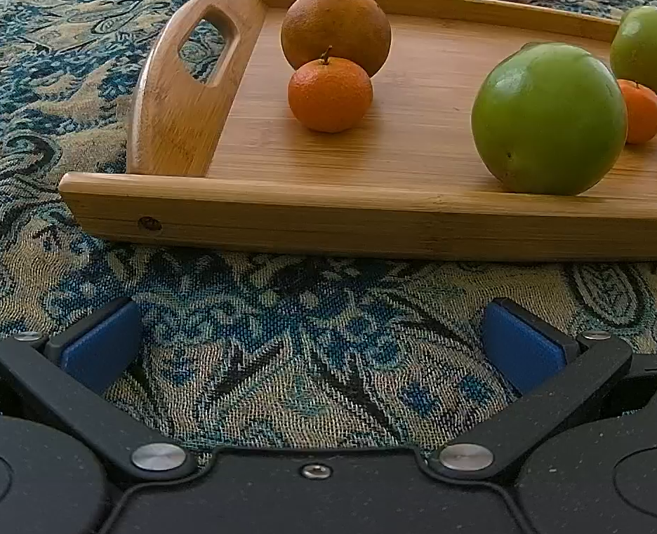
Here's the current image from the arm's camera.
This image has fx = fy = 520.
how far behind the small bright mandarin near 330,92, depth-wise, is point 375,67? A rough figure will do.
0.03 metres.
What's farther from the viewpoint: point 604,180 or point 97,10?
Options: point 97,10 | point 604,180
point 97,10
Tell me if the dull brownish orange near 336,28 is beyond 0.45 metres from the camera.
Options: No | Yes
No
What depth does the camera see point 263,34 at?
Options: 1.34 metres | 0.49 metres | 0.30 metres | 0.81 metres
0.30 metres
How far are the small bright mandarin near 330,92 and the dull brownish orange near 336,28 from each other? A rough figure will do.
0.04 metres.
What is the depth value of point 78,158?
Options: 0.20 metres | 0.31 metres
0.20 metres
